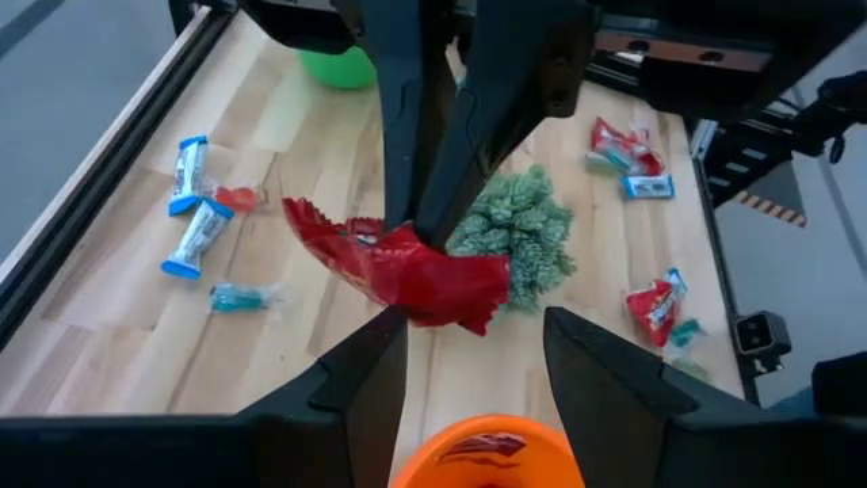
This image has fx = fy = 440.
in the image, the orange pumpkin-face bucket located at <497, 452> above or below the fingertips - Below.
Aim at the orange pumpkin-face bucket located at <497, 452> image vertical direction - Down.
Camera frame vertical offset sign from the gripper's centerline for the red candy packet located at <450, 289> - Up.
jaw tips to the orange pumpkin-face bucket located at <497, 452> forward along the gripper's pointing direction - 16 centimetres.
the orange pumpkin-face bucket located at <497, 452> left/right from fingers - Right: 3 centimetres.
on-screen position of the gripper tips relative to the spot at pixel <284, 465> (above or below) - Above.
